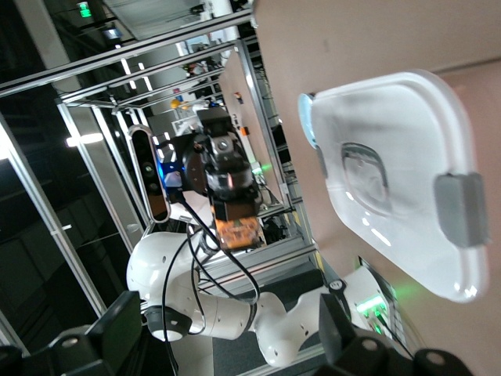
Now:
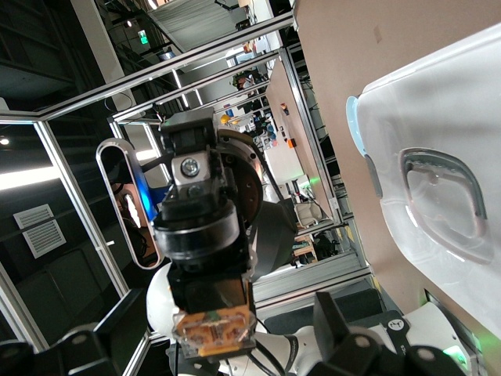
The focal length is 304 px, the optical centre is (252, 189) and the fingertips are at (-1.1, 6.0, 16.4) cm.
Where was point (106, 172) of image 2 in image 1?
[134, 151]
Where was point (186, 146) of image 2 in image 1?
[216, 132]
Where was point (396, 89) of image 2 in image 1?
[339, 100]
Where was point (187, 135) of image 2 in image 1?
[217, 126]
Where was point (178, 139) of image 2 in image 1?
[212, 128]
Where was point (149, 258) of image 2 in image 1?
[161, 215]
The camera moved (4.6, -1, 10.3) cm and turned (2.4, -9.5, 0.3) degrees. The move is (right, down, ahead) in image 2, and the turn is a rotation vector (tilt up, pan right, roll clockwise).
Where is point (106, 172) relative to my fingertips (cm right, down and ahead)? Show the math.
In image 1: (134, 151)
Lens distortion: small
With the camera's turn undone = (134, 151) rotated by (-2.4, 9.5, -0.3) degrees = (189, 166)
Disparity in x = 189 - 106 = 83 px
Pixels from centre = 189 - 252 = -63 px
Depth = (focal length * move right - pixels from centre * move ahead) / disparity = (304 * 4.6 - (-63) * 10.3) / 83 = (1398.4 - (-648.9)) / 83 = 2047.3 / 83 = 24.7 cm
Right of the camera = (x - centre x) * depth / focal length = (106 - 252) * 24.7 / 304 = -11.9 cm
Down from the camera = (y - centre y) * depth / focal length = (172 - 189) * 24.7 / 304 = -1.4 cm
From the fingertips = (right, down, depth) - fingertips = (-11.9, -1.4, 24.7) - (-1.1, 6.0, 16.4) = (-10.8, -7.4, 8.3) cm
Between the fingers? no
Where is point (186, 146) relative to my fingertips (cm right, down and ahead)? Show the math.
In image 1: (216, 132)
Lens distortion: small
With the camera's turn undone = (216, 132) rotated by (-2.4, 9.5, -0.3) degrees = (266, 145)
Disparity in x = 266 - 186 = 80 px
Pixels from centre = 266 - 252 = 14 px
Depth = (focal length * move right - pixels from centre * move ahead) / disparity = (304 * 4.6 - 14 * 10.3) / 80 = (1398.4 - 144.2) / 80 = 1254.2 / 80 = 15.7 cm
Right of the camera = (x - centre x) * depth / focal length = (186 - 252) * 15.7 / 304 = -3.4 cm
Down from the camera = (y - centre y) * depth / focal length = (146 - 189) * 15.7 / 304 = -2.2 cm
From the fingertips = (right, down, depth) - fingertips = (-3.4, -2.2, 15.7) - (-1.1, 6.0, 16.4) = (-2.3, -8.2, -0.7) cm
Between the fingers? no
